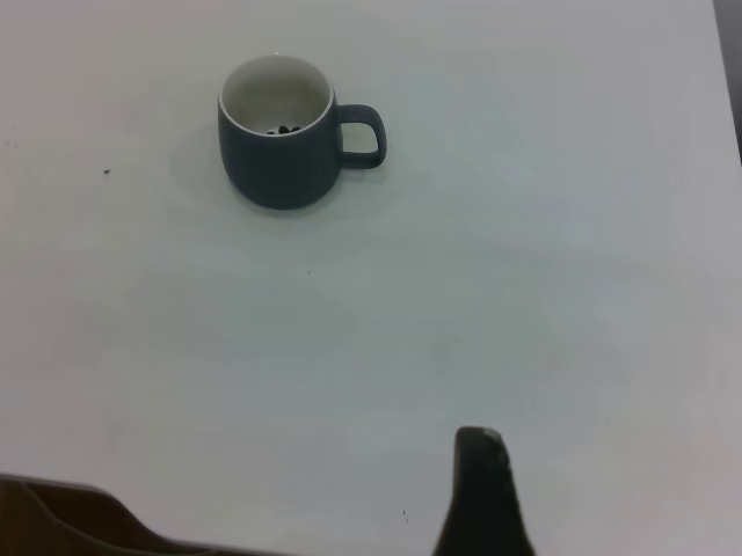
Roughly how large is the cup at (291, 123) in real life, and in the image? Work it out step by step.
True size: about 11.3 cm
Edges: (255, 59), (328, 189)
Size in pixels = sqrt((328 - 255)^2 + (189 - 59)^2) = 149 px
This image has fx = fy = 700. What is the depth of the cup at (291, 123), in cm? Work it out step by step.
Distance = focal length * true size / size in pixels = 700 * 11.3 / 149 = 53.1 cm
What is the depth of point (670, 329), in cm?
51.2
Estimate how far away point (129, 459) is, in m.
0.463
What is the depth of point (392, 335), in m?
0.507
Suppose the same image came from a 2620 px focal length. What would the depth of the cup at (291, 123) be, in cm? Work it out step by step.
Distance = focal length * true size / size in pixels = 2620 * 11.3 / 149 = 198.7 cm
